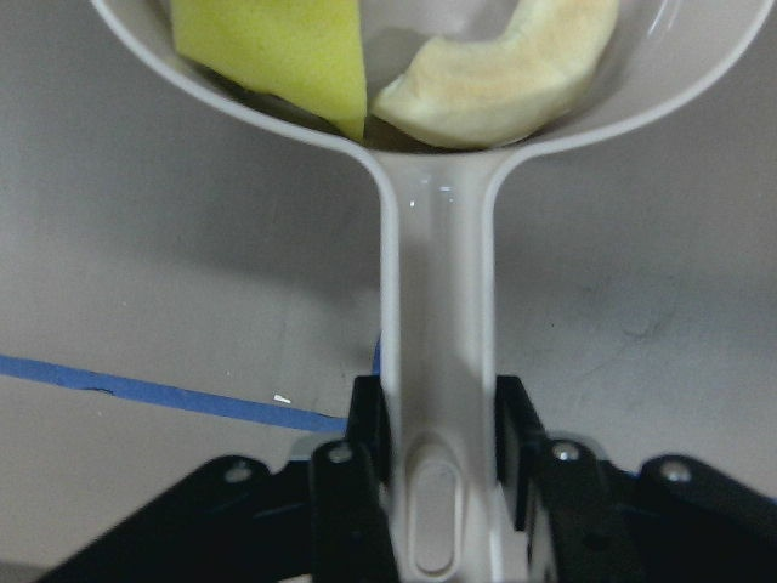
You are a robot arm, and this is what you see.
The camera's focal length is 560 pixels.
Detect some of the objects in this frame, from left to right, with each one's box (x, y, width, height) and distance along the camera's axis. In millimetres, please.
1. blue tape: [0, 355, 346, 77]; 259 mm
2. yellow fruit chunk: [171, 0, 196, 140]; 170 mm
3. peeled banana piece: [372, 0, 247, 149]; 174 mm

